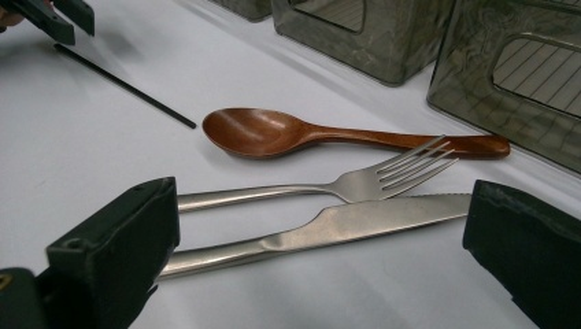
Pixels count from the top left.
Does the camera see the metal fork @ 355,181 at a greater distance than the point at 481,309? Yes or no? Answer: yes
Does the camera see the wooden spoon @ 274,135 at a greater distance than the point at 41,106? Yes or no? Answer: no
Does the camera see the point at 526,188 at a greater distance than the point at 403,118? Yes or no? Answer: no
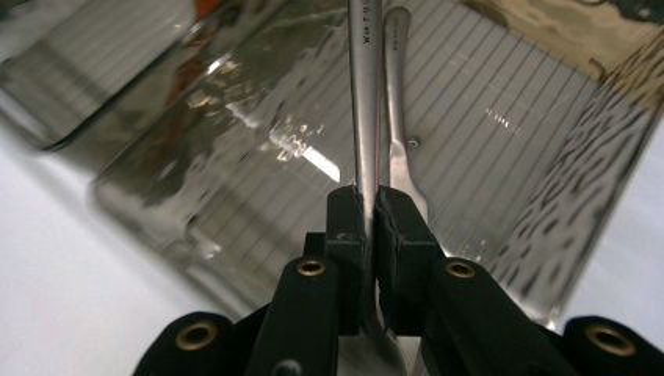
Does the camera see the point at 104,315 at a greater distance than the point at 384,220? Yes or no? Answer: yes
Does the camera see the point at 281,334 at a greater distance than the point at 88,163? Yes or no? Answer: no
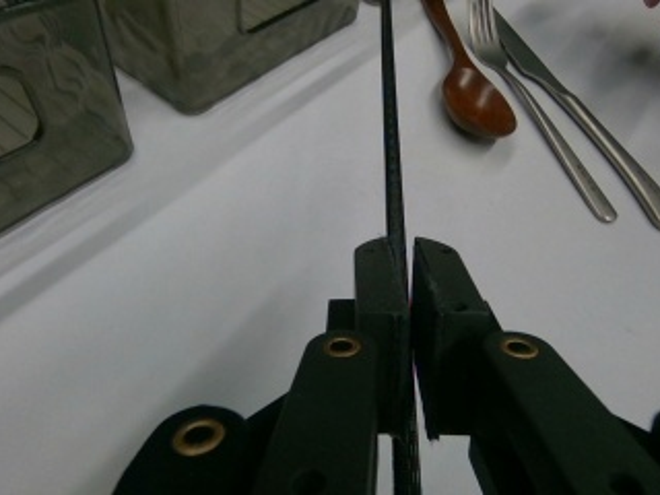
Does the camera see the point at 355,184 at a greater distance than the point at 440,427? Yes or no? Answer: yes
Does the camera see the point at 458,293 at a greater distance than the point at 442,182? Yes or no? Answer: no
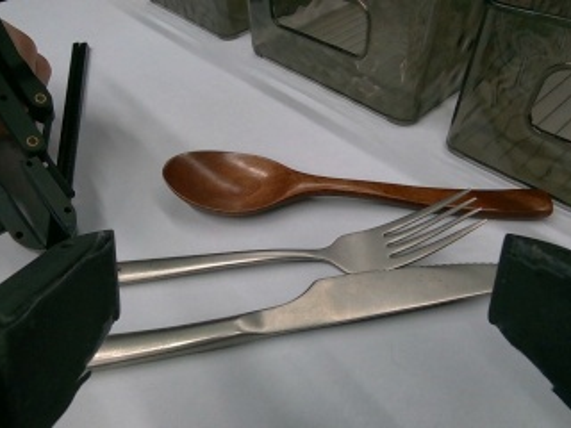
Does the camera see the point at 75,182 at a greater distance than the point at 0,31? Yes or no? Answer: yes
Does the camera see the point at 184,220 at a greater distance than the knife @ 332,302? Yes or no? Answer: yes
